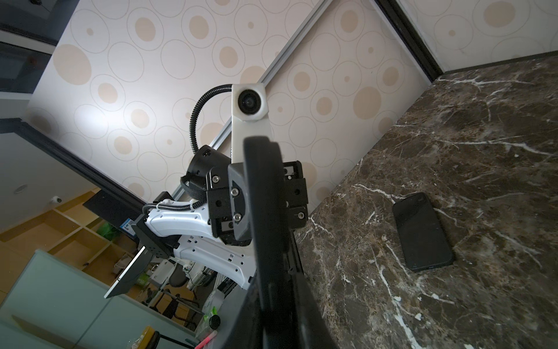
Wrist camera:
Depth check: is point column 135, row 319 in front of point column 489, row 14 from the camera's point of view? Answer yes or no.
no

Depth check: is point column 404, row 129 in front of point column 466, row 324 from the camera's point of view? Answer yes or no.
no

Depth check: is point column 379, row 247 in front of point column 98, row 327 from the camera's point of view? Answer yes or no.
yes

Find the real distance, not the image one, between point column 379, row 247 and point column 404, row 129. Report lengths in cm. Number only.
37.5

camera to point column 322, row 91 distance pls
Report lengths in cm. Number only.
68.1

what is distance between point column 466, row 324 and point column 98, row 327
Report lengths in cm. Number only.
320.9

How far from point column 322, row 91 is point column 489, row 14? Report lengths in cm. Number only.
41.4

